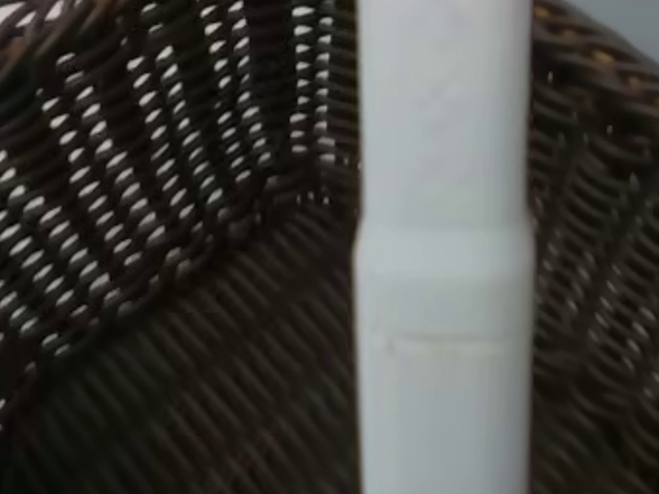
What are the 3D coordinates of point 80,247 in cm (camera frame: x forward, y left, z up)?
(34.9, 7.3, 0.0)

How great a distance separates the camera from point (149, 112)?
1.137 ft

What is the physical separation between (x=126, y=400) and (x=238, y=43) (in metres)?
0.112

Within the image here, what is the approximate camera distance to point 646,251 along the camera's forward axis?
31.9cm

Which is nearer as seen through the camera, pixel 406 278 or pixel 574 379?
pixel 406 278

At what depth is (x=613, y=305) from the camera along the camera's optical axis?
336mm

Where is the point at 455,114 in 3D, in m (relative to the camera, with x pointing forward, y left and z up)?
(0.094, -0.010, 0.011)

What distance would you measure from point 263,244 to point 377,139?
285 mm

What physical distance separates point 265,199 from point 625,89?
0.434 feet

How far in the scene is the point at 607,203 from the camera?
32.2cm

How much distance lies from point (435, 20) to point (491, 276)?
2.2cm

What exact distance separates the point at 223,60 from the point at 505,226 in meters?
0.269

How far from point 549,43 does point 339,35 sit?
0.254ft

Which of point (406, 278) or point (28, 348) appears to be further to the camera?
point (28, 348)

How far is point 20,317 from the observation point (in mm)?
344

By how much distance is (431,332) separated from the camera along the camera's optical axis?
9.9cm

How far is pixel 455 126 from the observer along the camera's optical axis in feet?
0.310

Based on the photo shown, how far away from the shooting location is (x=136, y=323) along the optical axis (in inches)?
14.33

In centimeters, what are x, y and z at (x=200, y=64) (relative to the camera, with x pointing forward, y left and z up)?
(35.0, 3.8, 5.4)

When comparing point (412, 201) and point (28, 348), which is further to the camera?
point (28, 348)

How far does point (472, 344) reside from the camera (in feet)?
0.325
